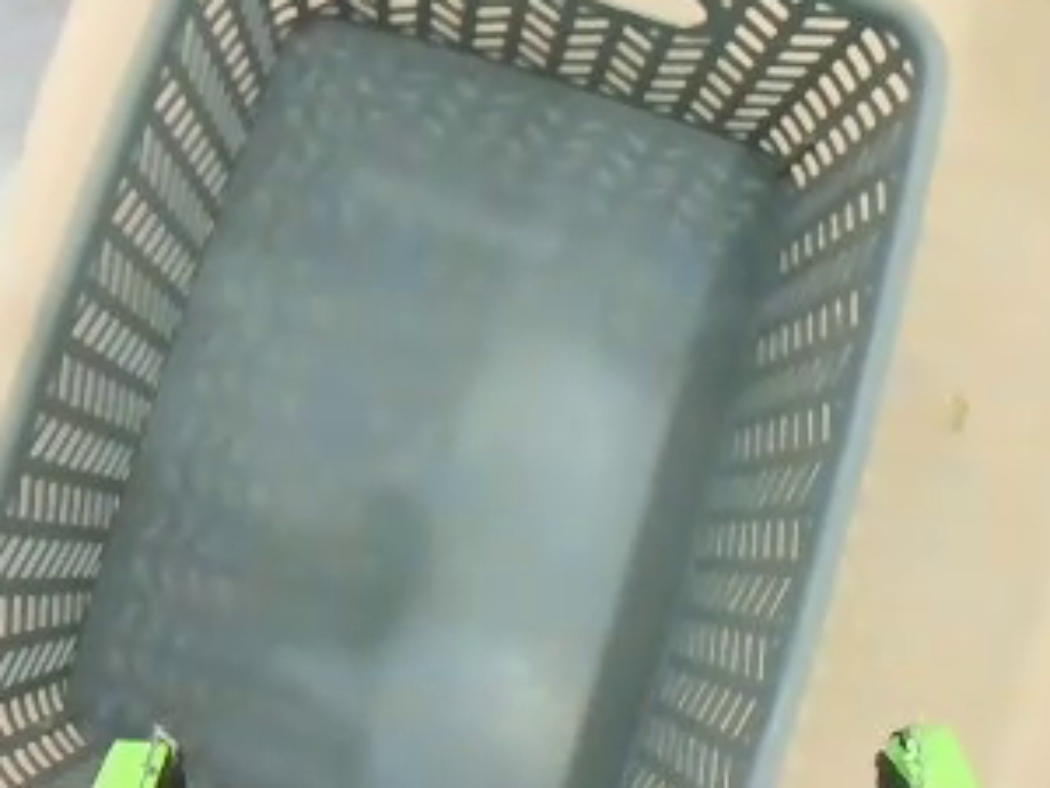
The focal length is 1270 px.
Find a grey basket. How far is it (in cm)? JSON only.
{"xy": [432, 443], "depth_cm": 45.1}
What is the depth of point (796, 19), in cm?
37.8
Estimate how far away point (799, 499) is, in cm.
35.9
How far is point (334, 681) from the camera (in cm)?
43.6
